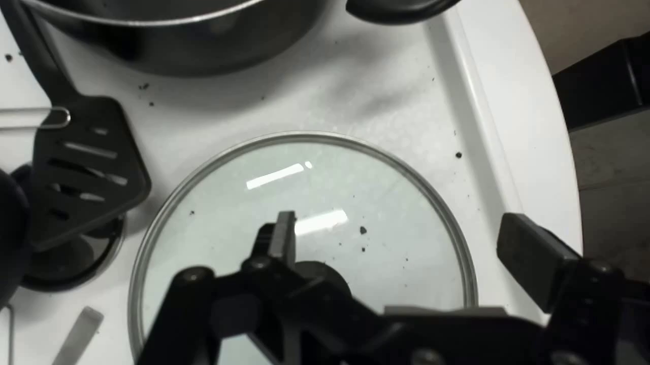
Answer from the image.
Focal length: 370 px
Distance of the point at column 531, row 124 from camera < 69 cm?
Yes

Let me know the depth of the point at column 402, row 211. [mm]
293 mm

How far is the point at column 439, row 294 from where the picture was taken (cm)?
28.7 cm

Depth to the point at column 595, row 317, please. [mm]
88 mm

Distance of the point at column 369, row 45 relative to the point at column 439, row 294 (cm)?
20.8 cm

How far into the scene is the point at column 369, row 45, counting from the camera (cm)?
31.0 cm

